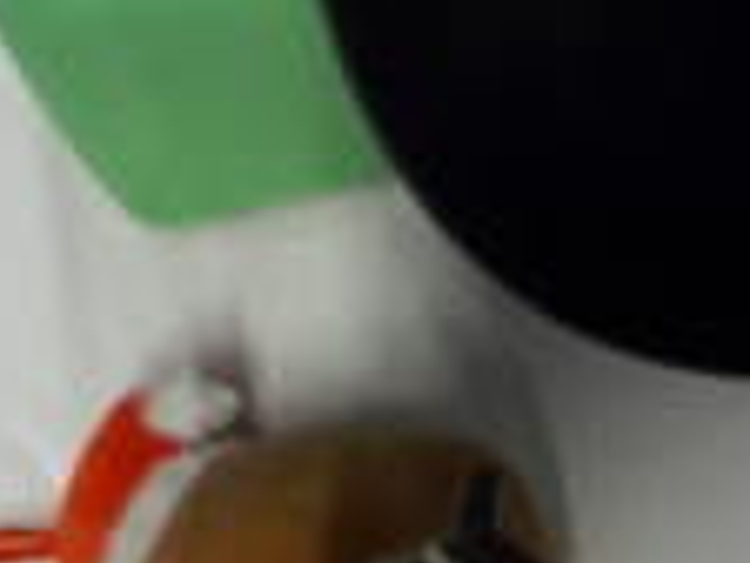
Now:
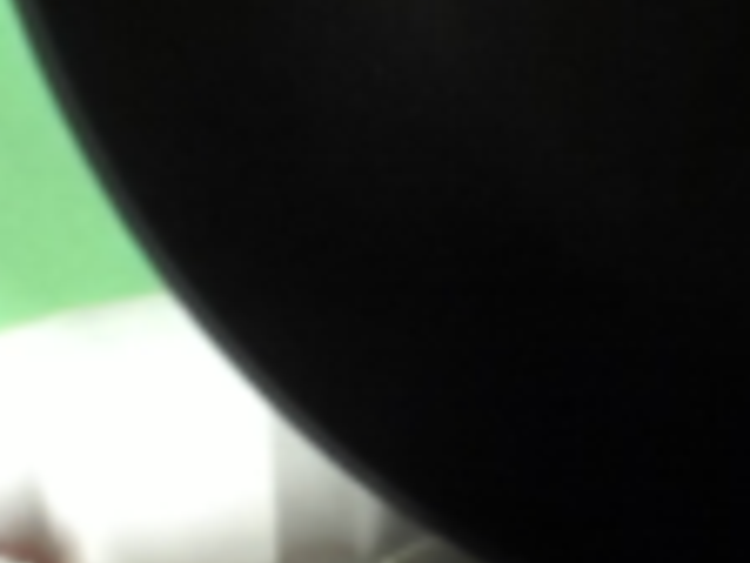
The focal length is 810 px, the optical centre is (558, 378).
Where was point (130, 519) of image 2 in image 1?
[296, 353]
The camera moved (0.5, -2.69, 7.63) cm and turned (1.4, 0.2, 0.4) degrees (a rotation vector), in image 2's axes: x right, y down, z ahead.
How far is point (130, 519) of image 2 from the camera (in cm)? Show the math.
In image 1: (296, 353)
Lens distortion: small
Corrected for the turn = (296, 353) rotated by (-1.4, -0.2, -0.4) degrees = (293, 375)
Disparity in x = 293 - 130 = 163 px
Pixels from centre = 293 - 558 = -265 px
Depth = (focal length * move right - pixels from centre * move ahead) / disparity = (810 * 0.5 - (-265) * 7.63) / 163 = (405 - (-2021.95)) / 163 = 2426.95 / 163 = 14.9 cm
